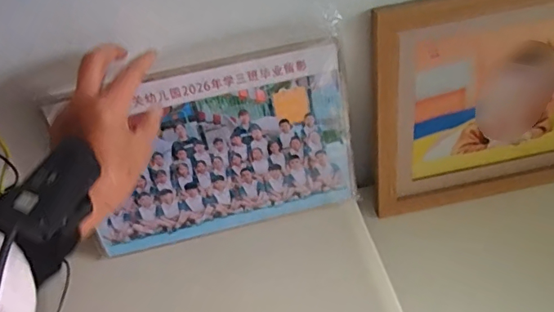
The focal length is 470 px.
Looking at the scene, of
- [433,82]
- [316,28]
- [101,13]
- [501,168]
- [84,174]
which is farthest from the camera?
[501,168]

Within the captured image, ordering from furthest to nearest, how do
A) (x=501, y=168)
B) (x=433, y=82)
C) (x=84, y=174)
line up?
(x=501, y=168) > (x=433, y=82) > (x=84, y=174)

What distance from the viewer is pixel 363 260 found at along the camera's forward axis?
510 millimetres

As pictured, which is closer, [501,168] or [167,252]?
[167,252]

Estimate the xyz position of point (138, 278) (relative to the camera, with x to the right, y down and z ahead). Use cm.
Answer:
(-15.8, 13.9, 53.8)

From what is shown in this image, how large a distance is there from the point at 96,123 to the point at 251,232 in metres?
0.250

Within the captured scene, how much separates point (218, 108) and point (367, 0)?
0.603 ft

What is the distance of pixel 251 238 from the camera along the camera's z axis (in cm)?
55.6

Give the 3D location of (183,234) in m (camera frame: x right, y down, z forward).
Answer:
(-0.110, 0.093, 0.555)

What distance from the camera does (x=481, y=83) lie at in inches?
21.60

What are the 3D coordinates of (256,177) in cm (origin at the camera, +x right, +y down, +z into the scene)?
(-2.4, 2.5, 53.7)

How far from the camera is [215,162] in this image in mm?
517

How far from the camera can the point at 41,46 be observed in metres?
0.418

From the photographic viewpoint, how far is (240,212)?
55.4 cm

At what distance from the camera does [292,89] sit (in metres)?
0.495

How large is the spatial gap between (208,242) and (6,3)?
317 mm

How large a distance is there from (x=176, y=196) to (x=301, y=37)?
0.221 meters

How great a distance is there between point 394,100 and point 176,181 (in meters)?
0.257

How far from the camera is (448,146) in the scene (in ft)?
1.927

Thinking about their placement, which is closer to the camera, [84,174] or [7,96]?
[84,174]

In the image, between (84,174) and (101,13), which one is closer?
(84,174)

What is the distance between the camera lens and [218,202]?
0.543 metres

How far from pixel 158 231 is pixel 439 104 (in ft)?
1.175
